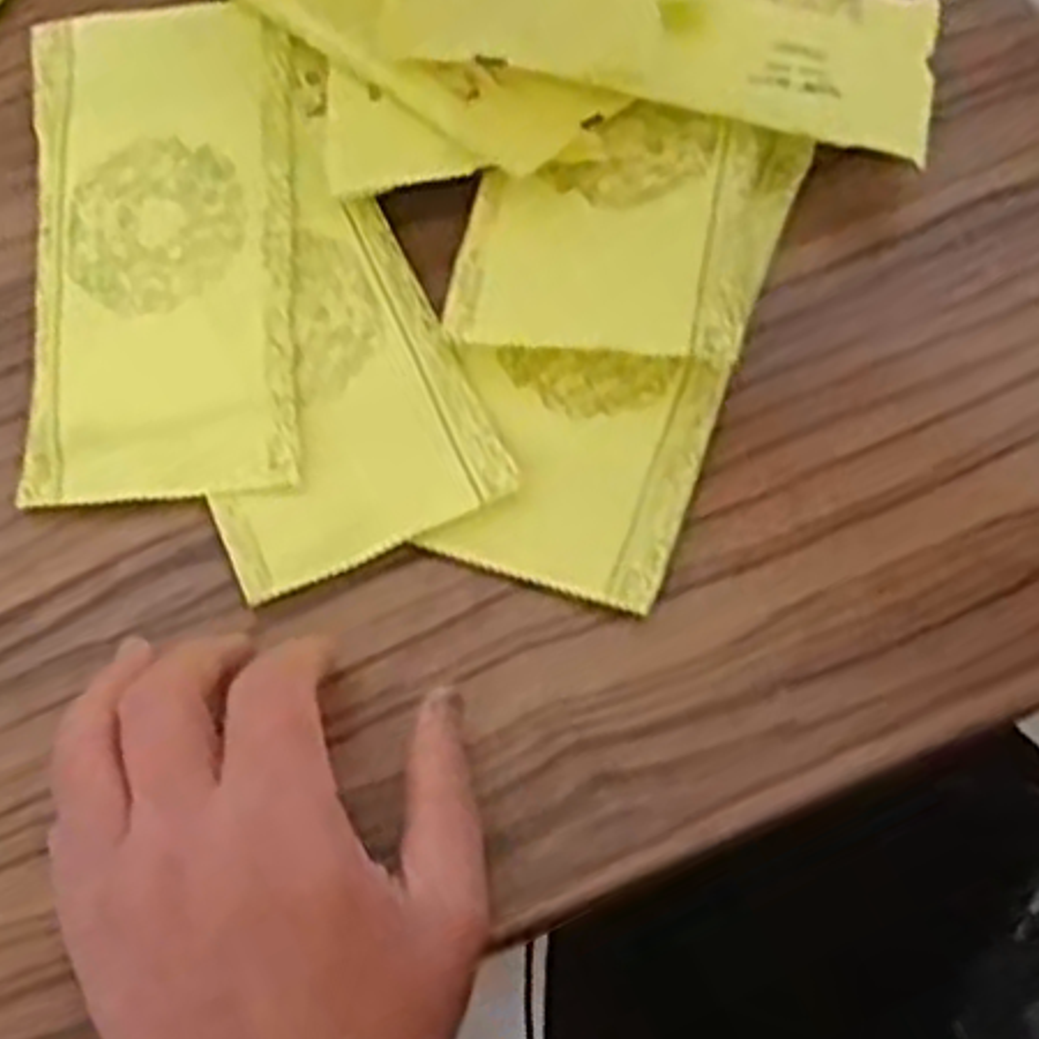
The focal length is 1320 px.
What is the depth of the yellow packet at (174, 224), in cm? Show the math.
Edge pixels: (149, 9), (158, 502)
Real span ≈ 15.4 cm
Apparent span = √((158 − 149)² + (502 − 9)²) = 493 px
Depth = focal length × real span / apparent span = 1320 × 15.4 / 493 = 41.2 cm
